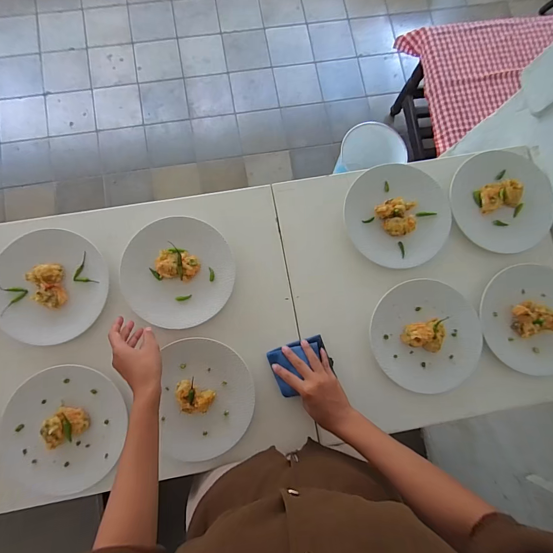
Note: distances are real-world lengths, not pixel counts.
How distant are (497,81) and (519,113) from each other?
463 millimetres

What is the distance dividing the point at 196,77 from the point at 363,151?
35.74 inches

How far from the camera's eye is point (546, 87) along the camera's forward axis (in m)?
0.660

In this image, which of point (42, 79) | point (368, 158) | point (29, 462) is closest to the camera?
point (29, 462)

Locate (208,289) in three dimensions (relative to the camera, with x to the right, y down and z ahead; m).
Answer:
(-0.127, 0.025, 0.607)

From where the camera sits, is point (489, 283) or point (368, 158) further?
point (368, 158)

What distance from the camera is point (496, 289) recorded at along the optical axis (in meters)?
0.639

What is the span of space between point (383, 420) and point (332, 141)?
1.338 m

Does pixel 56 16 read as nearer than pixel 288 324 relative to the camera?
No

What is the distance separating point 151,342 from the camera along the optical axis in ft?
1.615

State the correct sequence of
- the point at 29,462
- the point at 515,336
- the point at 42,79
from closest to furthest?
1. the point at 29,462
2. the point at 515,336
3. the point at 42,79

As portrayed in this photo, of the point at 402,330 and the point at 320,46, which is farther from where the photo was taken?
the point at 320,46

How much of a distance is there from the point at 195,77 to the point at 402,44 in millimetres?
912

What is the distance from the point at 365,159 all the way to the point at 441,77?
350mm

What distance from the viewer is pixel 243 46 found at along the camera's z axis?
1626 millimetres

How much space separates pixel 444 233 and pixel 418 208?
6.8 centimetres

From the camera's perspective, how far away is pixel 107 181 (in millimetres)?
1437

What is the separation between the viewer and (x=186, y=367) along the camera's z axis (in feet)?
1.907

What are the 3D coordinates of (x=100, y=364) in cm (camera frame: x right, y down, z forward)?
(-31.3, 15.7, 57.0)

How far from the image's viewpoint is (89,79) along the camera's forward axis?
61.33 inches

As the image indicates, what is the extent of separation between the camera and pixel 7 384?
1.781 feet

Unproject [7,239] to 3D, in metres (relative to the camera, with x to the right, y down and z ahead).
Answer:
(-0.496, -0.068, 0.591)

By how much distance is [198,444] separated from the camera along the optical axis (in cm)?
55.2
